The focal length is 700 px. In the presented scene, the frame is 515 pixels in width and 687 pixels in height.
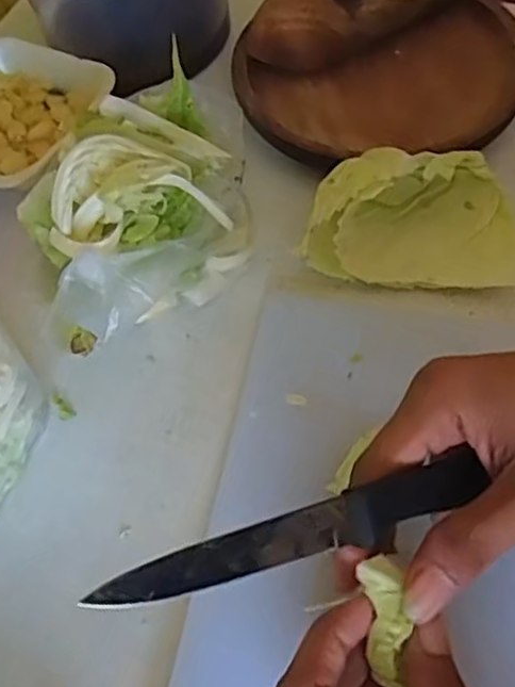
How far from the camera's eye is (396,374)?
369mm

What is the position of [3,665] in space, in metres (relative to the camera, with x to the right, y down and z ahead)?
(-0.115, 0.145, 0.324)

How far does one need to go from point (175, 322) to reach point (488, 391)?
19.9 centimetres

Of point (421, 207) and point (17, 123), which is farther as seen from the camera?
point (17, 123)

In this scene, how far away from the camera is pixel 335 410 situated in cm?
36.4

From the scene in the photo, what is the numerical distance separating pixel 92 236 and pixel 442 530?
232mm

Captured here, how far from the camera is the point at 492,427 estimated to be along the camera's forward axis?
256 millimetres

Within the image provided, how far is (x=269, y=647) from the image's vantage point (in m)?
0.318

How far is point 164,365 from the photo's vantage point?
396 mm

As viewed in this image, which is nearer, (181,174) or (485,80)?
(181,174)

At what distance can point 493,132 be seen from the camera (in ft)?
1.468

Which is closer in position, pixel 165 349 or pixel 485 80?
pixel 165 349

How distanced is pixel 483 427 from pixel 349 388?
0.380ft

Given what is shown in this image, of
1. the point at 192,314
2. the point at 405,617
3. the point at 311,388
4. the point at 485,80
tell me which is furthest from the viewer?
the point at 485,80

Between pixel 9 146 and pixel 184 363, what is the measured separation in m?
0.218

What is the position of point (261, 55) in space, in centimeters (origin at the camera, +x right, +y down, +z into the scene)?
(0.3, -19.6, 46.8)

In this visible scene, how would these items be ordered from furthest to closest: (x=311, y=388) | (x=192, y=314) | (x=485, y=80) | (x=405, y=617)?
(x=485, y=80)
(x=192, y=314)
(x=311, y=388)
(x=405, y=617)

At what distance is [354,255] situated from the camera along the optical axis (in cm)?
39.7

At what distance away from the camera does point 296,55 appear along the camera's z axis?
457mm

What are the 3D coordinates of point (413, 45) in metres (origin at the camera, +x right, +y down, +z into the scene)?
(0.107, -0.205, 0.474)

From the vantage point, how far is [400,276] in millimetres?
397

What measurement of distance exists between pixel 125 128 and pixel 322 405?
187 millimetres

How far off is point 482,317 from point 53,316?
0.756 feet
